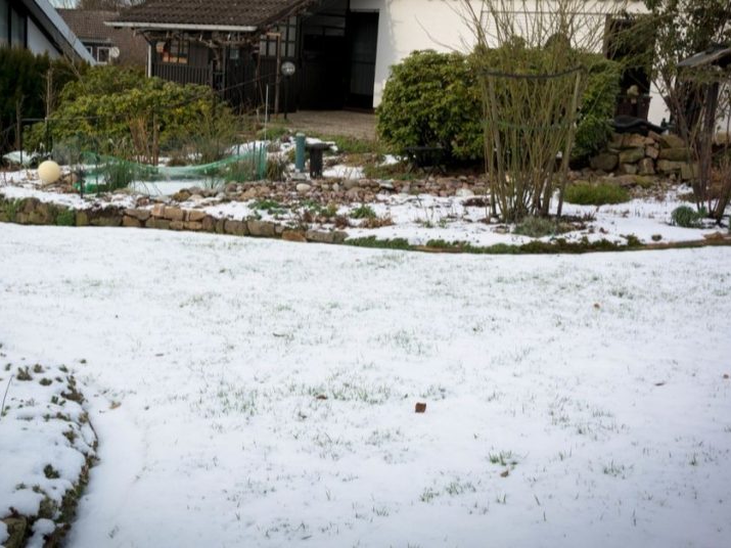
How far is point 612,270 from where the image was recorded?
9667mm

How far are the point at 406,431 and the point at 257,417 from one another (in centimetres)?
89

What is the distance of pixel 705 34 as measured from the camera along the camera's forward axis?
17345mm

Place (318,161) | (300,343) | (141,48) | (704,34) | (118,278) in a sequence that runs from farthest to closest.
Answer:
(141,48), (704,34), (318,161), (118,278), (300,343)

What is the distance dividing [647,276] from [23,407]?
6.10 m

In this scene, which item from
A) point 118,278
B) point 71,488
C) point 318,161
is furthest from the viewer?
point 318,161

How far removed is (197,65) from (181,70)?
415mm

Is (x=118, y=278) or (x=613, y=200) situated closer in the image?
(x=118, y=278)

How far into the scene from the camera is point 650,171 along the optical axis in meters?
15.4

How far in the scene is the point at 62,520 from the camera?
4541 millimetres

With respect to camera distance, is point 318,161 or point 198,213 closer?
point 198,213

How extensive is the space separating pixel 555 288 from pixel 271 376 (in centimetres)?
343

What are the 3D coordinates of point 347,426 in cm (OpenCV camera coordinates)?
(-11, 87, 563)

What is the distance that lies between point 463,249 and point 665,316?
3110mm

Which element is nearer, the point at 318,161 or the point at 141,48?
the point at 318,161

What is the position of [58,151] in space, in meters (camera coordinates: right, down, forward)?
(-4.76, -1.90, 15.09)

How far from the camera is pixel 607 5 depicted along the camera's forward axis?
827 inches

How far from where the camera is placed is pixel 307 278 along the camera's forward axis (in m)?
9.36

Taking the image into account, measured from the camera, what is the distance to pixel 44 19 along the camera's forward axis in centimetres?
2770

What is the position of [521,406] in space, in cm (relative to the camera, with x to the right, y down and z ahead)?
(94, 79, 594)

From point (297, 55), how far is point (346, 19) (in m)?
1.81

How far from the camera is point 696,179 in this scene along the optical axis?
41.0 feet

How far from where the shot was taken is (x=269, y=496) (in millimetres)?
4790
